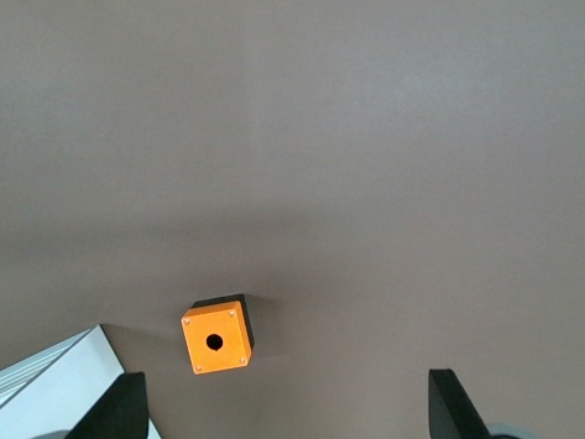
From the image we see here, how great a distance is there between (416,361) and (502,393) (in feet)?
0.434

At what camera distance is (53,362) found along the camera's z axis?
57.2 centimetres

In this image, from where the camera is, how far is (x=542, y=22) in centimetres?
57.4

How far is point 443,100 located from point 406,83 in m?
0.053

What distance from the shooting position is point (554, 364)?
0.650 metres

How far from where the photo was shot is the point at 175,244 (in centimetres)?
66.7

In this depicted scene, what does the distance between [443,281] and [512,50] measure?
0.314m

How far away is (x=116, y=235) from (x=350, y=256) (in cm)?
32.2

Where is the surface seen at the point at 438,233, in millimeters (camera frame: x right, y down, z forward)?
(196, 18, 633)

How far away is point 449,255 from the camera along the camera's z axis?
637 millimetres

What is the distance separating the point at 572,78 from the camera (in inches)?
22.95

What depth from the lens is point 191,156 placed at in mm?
644

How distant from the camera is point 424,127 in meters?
0.610

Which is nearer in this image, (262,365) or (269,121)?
(269,121)

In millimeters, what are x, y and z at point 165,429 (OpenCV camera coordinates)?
(-186, 307, 718)

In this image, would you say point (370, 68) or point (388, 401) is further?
point (388, 401)

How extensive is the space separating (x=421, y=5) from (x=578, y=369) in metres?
0.539

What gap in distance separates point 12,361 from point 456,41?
76.1cm

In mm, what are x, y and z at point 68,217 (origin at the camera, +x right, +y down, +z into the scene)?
(-307, -4, 673)

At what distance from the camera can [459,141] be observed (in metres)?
0.609

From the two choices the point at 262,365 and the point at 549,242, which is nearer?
the point at 549,242
